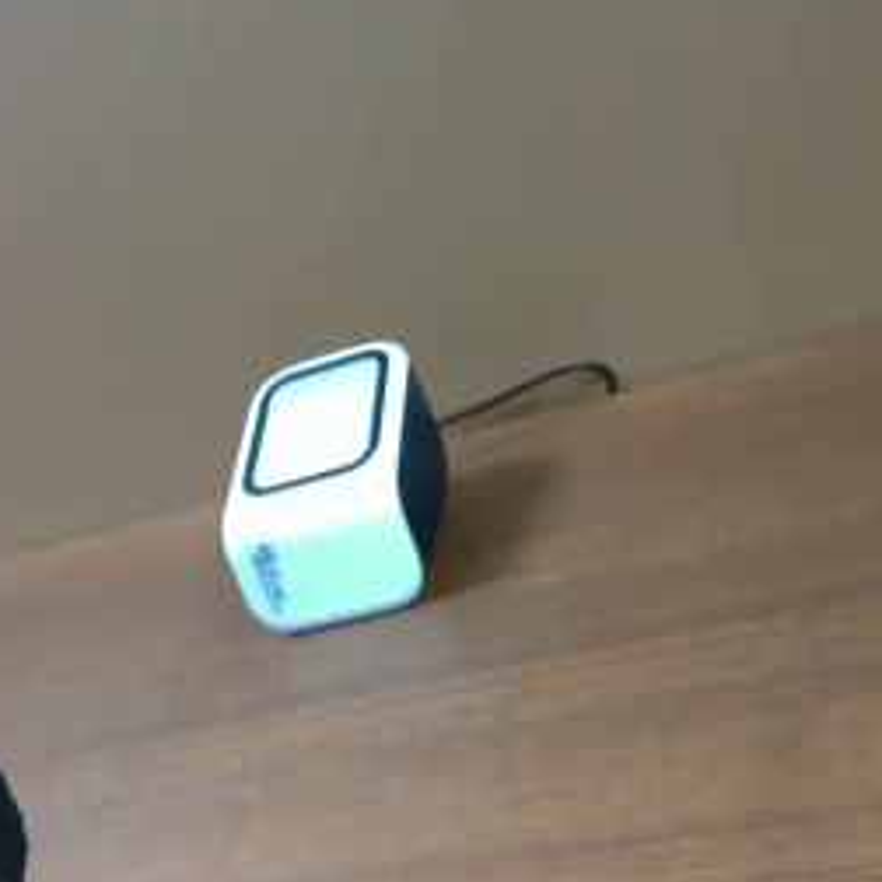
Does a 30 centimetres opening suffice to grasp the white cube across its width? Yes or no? yes
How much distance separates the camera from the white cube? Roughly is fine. around 50 centimetres
